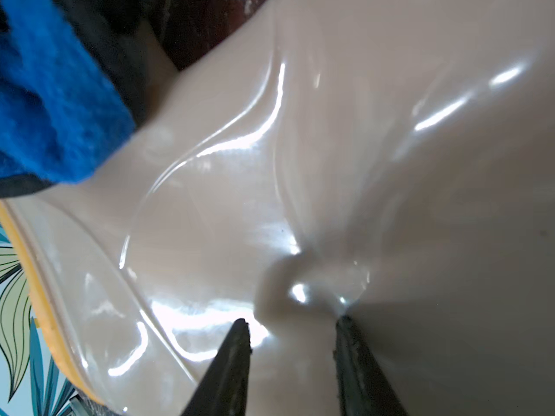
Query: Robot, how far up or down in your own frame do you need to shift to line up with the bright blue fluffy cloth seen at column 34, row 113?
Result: Go 2.4 inches up.
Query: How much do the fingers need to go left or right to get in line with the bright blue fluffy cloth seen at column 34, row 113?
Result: For the bright blue fluffy cloth seen at column 34, row 113: 3.1 inches to the left.
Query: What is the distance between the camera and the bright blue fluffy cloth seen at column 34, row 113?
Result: That's 3.5 inches.
